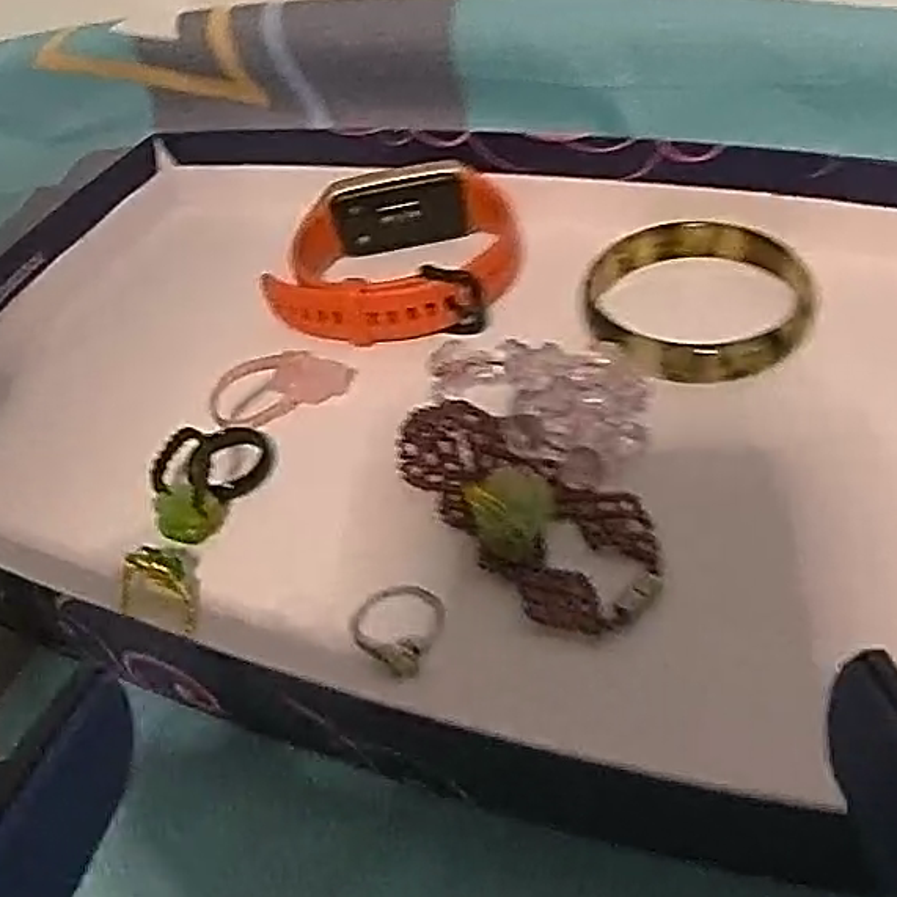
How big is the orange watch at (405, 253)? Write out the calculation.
Real span ~ 6.9 cm
Edges: (289, 267), (520, 241)
Span in pixels = sqrt((520 - 289)**2 + (267 - 241)**2) = 232 px
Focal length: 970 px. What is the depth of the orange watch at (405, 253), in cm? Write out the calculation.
Depth = focal length * real span / span in pixels = 970 * 6.9 / 232 = 28.8 cm
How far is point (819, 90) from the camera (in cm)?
31.0
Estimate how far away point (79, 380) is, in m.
0.272
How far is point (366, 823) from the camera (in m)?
0.159
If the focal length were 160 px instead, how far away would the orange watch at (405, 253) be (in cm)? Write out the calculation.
Depth = focal length * real span / span in pixels = 160 * 6.9 / 232 = 4.8 cm
